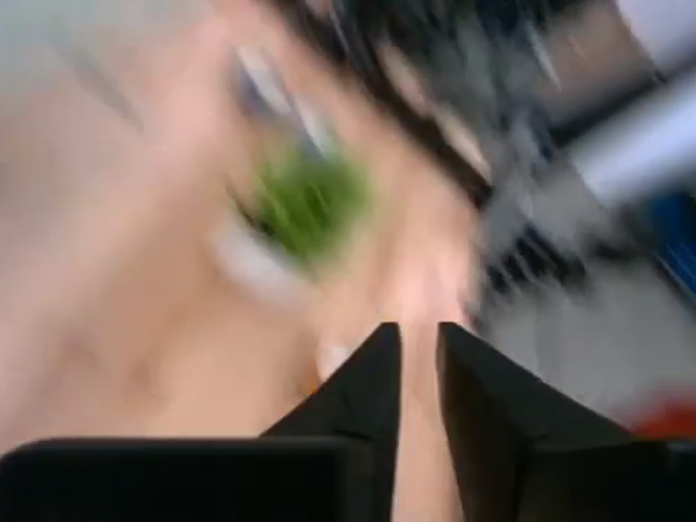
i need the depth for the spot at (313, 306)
44.4 centimetres
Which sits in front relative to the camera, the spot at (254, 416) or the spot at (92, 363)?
The spot at (92, 363)
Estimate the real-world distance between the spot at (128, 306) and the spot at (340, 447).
34.4 centimetres
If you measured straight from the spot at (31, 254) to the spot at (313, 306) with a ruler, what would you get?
22.1 centimetres
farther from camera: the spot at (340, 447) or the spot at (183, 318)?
The spot at (183, 318)
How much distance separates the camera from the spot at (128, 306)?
34.1 centimetres
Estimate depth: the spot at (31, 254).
31.6 centimetres
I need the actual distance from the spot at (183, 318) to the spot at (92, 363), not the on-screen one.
6.9 centimetres
